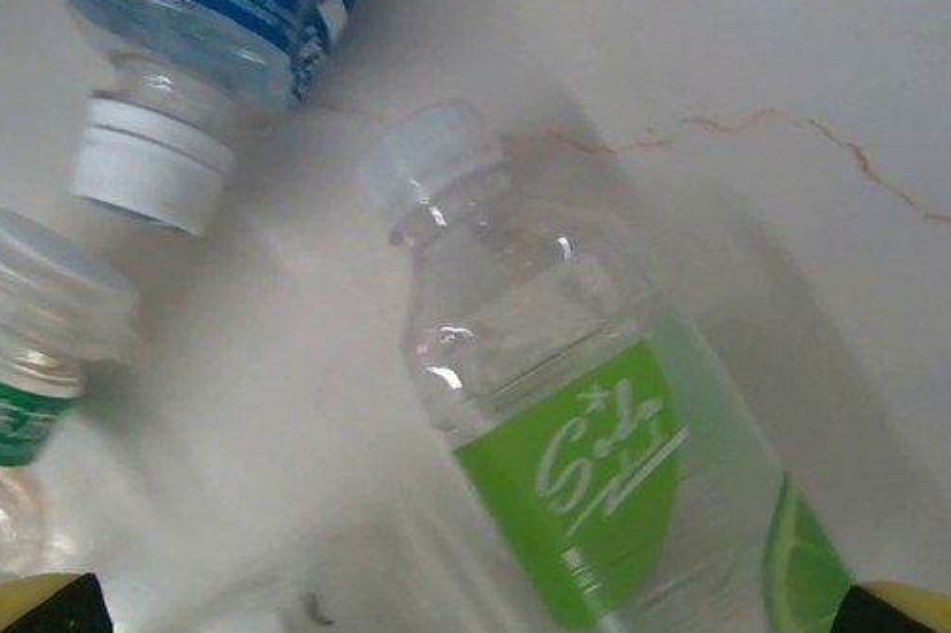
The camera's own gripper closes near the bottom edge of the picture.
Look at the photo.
Question: Along the gripper's pointing direction, how far is the fingertip plane from the green-label bottle at <605, 479>, in cm? Number only.
Answer: 4.3

Question: How far is the green-label bottle at <605, 479> laterally from where the fingertips are, in cm? Number only. Positive means right.
Answer: 2.5

